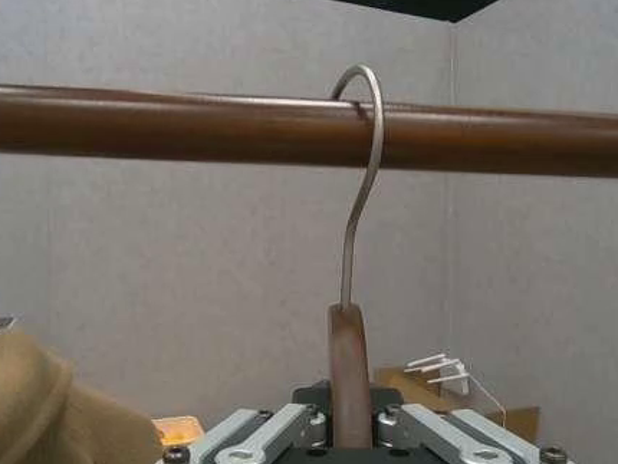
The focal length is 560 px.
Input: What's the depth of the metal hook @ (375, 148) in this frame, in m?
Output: Approximately 0.20 m
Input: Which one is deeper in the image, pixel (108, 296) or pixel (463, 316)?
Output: Pixel (463, 316)
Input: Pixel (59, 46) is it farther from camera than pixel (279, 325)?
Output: Nope
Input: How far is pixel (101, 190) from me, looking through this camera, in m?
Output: Approximately 1.92 m
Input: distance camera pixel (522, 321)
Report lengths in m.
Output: Approximately 1.95 m
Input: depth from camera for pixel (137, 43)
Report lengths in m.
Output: Approximately 1.95 m
